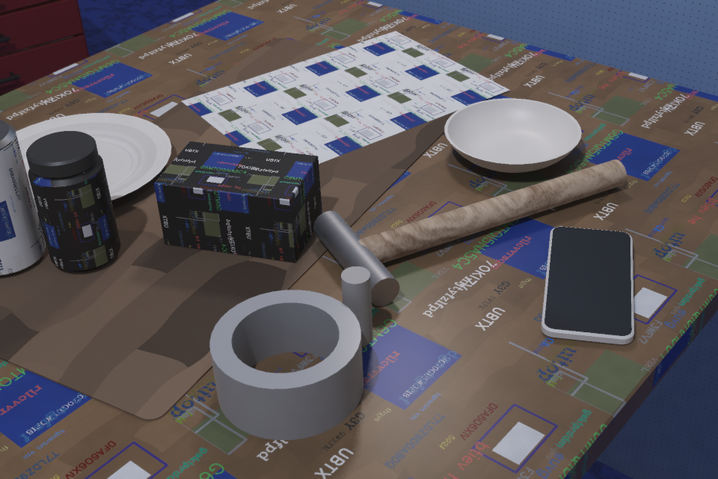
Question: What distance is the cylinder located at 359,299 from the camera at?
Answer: About 0.739 metres

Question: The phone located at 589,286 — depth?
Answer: About 0.802 metres

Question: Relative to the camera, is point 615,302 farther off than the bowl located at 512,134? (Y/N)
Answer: N

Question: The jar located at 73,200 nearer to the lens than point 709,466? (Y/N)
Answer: Y

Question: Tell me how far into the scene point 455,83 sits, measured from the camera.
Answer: About 1.121 metres

